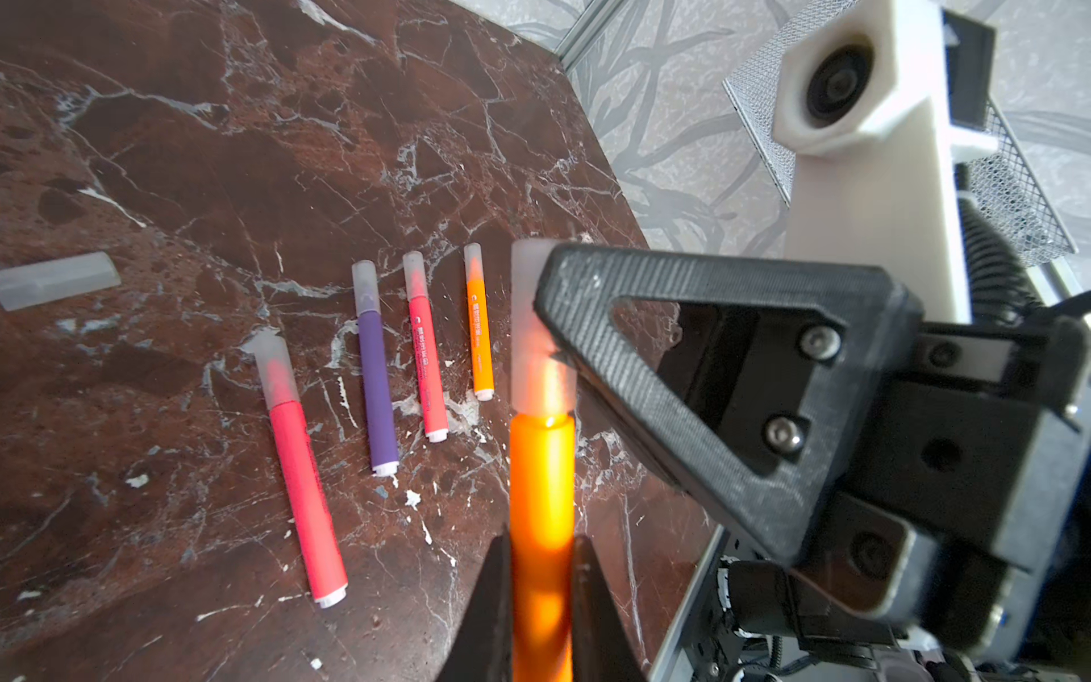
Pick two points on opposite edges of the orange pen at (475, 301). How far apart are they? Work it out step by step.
Physical size ≈ 13.4 cm
Opposite edges: (470, 243), (485, 401)
Size in the image = √((485 - 470)² + (401 - 243)²) = 159 px
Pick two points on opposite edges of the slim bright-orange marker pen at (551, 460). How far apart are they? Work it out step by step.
Physical size ≈ 1.3 cm
Opposite edges: (511, 460), (574, 460)
Size in the image = 574 - 511 = 63 px
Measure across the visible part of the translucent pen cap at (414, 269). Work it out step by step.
Physical size ≈ 3.5 cm
Opposite edges: (412, 251), (417, 296)
Size in the image = √((417 - 412)² + (296 - 251)²) = 45 px
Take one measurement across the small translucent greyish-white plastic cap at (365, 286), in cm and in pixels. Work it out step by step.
Physical size ≈ 3.5 cm
Opposite edges: (363, 260), (368, 311)
Size in the image = √((368 - 363)² + (311 - 260)²) = 51 px
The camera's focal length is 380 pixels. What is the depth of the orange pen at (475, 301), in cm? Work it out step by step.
Distance = focal length × physical size / size in the image = 380 × 13.4 / 159 = 32.0 cm
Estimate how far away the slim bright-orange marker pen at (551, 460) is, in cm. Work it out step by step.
Distance = focal length × physical size / size in the image = 380 × 1.3 / 63 = 7.8 cm
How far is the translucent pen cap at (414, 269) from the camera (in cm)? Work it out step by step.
Distance = focal length × physical size / size in the image = 380 × 3.5 / 45 = 29.6 cm
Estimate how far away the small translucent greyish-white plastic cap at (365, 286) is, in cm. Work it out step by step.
Distance = focal length × physical size / size in the image = 380 × 3.5 / 51 = 26.1 cm
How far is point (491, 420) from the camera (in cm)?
30.7
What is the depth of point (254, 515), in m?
0.19
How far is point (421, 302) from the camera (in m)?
0.28
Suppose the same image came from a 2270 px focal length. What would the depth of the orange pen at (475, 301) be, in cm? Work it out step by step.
Distance = focal length × physical size / size in the image = 2270 × 13.4 / 159 = 191.3 cm
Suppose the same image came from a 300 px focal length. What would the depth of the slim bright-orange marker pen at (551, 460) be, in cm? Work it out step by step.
Distance = focal length × physical size / size in the image = 300 × 1.3 / 63 = 6.2 cm
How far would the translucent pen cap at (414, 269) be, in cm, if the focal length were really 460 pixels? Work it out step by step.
Distance = focal length × physical size / size in the image = 460 × 3.5 / 45 = 35.8 cm
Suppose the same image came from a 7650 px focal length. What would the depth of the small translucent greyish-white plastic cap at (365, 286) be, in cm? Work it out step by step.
Distance = focal length × physical size / size in the image = 7650 × 3.5 / 51 = 525.0 cm
